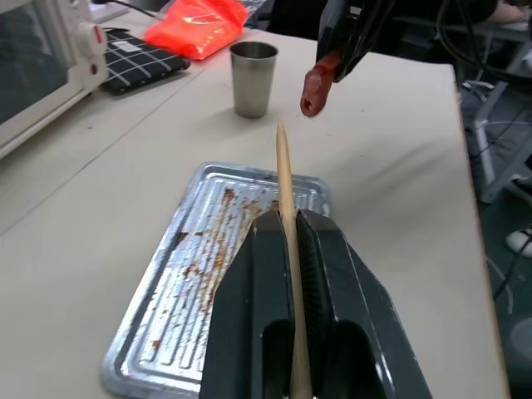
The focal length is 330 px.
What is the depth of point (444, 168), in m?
0.386
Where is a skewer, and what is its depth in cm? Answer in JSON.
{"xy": [283, 174], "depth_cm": 11.6}
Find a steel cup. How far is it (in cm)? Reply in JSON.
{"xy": [253, 78], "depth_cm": 41.3}
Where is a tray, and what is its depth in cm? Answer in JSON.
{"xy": [179, 274], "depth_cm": 24.9}
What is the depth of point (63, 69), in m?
0.366
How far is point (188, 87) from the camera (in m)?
0.499
